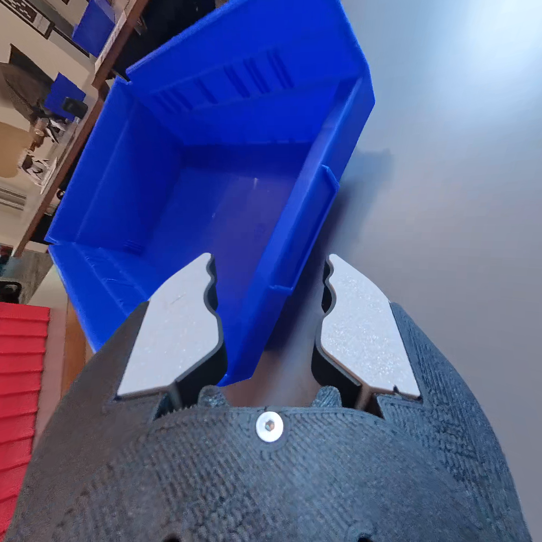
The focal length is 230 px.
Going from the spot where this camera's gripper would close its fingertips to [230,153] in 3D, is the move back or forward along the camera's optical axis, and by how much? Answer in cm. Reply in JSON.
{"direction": "forward", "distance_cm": 13.0}

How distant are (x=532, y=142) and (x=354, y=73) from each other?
0.102 m

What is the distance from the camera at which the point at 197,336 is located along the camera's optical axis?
2.97 inches

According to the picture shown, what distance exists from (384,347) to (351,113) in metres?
0.135

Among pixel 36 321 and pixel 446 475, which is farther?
pixel 36 321

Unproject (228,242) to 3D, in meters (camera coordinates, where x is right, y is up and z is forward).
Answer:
(-0.044, 0.030, 0.237)

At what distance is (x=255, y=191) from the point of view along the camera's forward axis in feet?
0.767

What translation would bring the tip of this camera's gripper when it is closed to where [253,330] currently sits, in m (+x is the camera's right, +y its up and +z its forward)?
(-0.010, -0.044, -0.009)

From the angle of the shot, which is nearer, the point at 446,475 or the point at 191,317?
the point at 446,475

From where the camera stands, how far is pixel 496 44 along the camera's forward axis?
14.2 centimetres

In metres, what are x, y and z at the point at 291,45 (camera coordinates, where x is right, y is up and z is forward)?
(0.013, 0.137, 0.138)

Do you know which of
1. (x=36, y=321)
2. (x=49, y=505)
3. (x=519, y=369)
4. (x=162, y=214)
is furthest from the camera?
(x=36, y=321)

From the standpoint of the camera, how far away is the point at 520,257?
112 millimetres

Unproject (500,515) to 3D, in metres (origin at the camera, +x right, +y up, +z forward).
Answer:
(0.042, -0.045, 0.041)

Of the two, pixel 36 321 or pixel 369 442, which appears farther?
pixel 36 321

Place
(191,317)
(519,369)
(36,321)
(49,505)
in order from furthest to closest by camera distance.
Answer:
1. (36,321)
2. (519,369)
3. (191,317)
4. (49,505)

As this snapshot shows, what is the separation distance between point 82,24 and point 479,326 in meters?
1.814

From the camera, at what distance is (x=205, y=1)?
1.338 meters

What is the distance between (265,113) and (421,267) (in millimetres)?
178

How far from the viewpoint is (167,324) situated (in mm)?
80

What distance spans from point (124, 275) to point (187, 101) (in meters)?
0.195

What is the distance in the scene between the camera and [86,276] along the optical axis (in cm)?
20.9

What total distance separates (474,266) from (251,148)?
0.749 ft

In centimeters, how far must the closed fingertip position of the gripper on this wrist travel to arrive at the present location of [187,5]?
179.4

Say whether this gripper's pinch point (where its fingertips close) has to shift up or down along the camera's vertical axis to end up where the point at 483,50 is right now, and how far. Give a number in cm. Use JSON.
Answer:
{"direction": "up", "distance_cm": 13.2}

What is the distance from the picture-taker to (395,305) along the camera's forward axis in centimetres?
9.0

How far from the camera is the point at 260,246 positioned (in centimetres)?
21.0
